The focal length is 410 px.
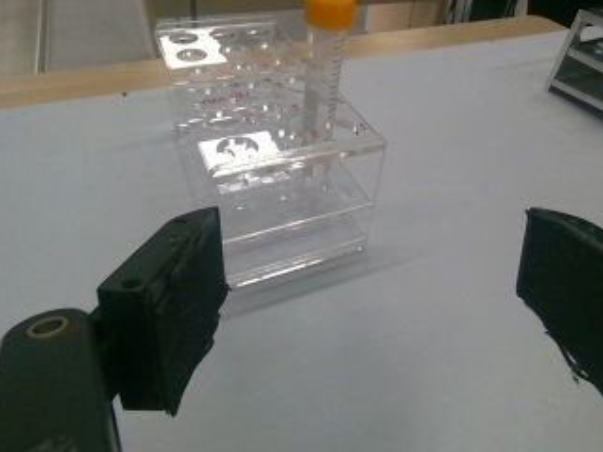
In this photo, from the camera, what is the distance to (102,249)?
0.741 feet

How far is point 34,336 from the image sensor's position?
0.208ft

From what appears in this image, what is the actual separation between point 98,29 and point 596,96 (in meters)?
2.32

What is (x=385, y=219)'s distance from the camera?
0.812 ft

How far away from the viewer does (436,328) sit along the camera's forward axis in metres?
0.20

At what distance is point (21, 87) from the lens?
381mm

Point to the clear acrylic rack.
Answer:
(270, 177)

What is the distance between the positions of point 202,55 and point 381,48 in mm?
301

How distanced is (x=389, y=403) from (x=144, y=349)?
0.13m

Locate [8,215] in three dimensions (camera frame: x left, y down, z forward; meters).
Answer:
(0.165, -0.006, 0.242)

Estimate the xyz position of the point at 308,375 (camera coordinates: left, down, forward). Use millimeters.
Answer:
(-3, 65, 178)

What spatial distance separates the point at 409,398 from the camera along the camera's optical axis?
0.17 metres

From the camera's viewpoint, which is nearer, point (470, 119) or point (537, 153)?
point (537, 153)

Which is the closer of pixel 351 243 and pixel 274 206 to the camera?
pixel 274 206

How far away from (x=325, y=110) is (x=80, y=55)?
81.90 inches

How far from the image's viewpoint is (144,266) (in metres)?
0.07

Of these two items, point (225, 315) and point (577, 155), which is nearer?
point (225, 315)

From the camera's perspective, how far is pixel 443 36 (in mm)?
508
